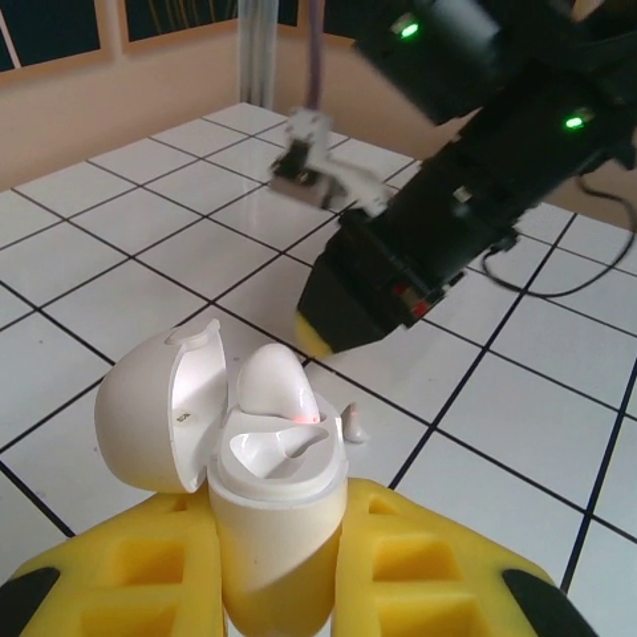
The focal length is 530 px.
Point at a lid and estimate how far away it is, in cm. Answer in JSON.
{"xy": [161, 408], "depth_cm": 7.0}
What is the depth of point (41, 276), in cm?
45.8
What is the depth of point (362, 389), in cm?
37.4
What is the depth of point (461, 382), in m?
0.39
